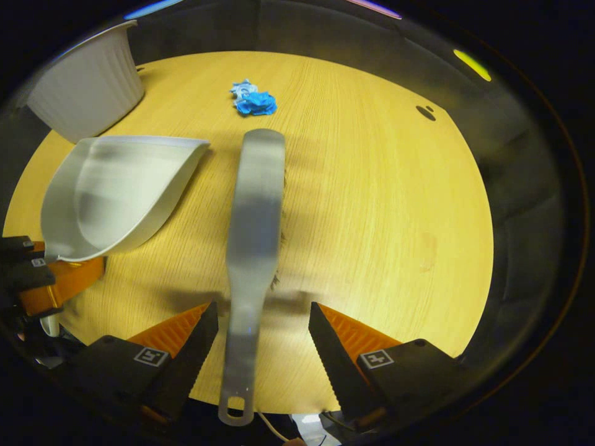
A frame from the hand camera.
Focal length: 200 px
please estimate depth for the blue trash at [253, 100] 7.2 inches
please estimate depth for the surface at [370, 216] 7.6 inches
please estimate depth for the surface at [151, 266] 5.5 inches
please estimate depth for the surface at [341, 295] 6.5 inches
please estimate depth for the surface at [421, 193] 8.6 inches
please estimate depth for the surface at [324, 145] 8.2 inches
